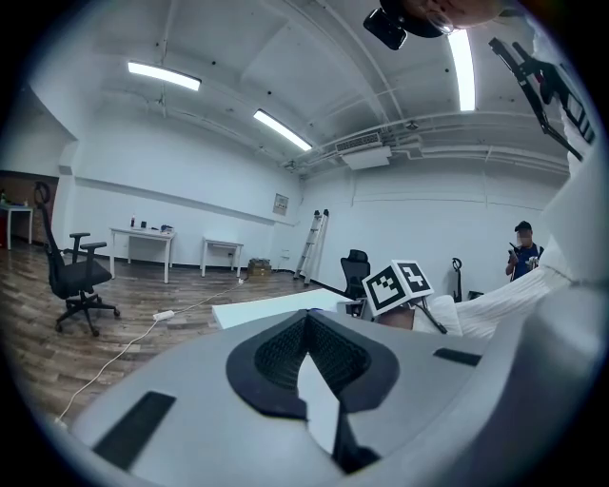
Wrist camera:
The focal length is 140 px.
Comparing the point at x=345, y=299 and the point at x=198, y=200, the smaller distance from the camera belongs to the point at x=345, y=299.
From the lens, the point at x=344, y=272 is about one hundred eighty-eight centimetres away.
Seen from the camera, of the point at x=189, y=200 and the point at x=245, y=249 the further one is the point at x=245, y=249.
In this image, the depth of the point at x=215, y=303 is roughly one hundred sixty-one centimetres.
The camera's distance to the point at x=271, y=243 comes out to three hundred eighty-one centimetres.
